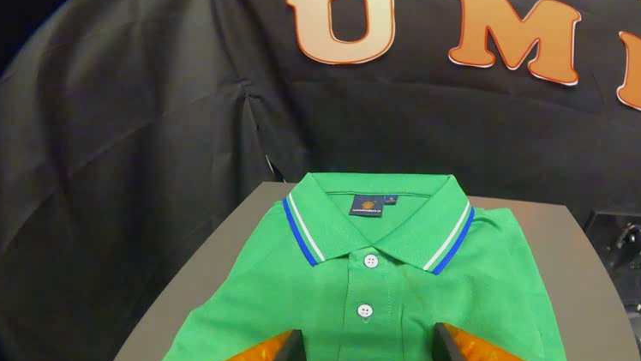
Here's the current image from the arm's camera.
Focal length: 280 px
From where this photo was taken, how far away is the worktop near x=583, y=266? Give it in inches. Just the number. 6.8
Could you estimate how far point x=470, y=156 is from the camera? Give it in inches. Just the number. 29.5
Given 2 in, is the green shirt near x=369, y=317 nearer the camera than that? no
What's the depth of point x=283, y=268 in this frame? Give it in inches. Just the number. 7.8
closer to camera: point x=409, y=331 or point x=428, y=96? point x=409, y=331
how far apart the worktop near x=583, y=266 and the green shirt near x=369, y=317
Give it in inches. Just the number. 9.1
